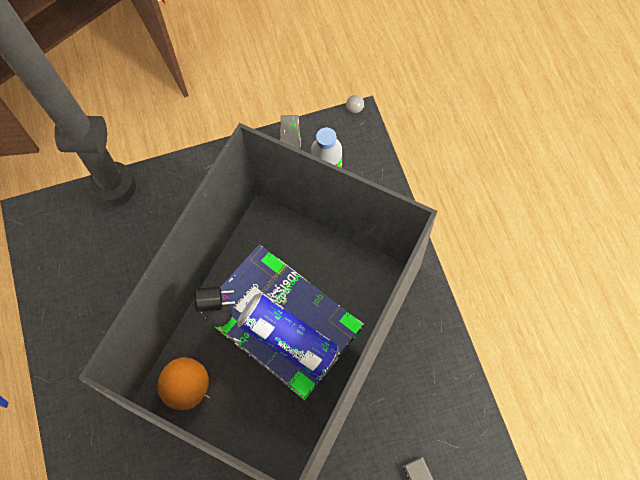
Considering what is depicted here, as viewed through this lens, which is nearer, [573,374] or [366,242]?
[366,242]

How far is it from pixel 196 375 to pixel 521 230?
127.4 cm

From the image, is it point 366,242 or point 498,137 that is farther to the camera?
point 498,137

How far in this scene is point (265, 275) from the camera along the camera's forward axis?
1079 millimetres

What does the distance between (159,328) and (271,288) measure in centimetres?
17.4

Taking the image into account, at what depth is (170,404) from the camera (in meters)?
1.061

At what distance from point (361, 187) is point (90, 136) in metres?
0.389

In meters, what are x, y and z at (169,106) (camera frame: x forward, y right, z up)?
(2.249, -0.452, 0.401)

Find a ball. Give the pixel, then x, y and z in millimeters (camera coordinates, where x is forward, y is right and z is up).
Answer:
(219, 316), at (1019, -137, -104)

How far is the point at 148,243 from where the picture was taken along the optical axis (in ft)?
3.979

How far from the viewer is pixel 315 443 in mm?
1088

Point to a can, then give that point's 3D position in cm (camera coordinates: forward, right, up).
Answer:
(288, 336), at (97.1, -4.1, -12.5)

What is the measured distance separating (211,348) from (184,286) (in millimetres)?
109

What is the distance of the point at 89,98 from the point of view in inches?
89.15

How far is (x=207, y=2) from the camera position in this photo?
94.13 inches

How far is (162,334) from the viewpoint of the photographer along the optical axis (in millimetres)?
1110

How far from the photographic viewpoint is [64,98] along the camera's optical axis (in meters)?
0.965

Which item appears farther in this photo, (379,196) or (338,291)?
(338,291)

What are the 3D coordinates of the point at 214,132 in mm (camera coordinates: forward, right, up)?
(2213, -312, 318)
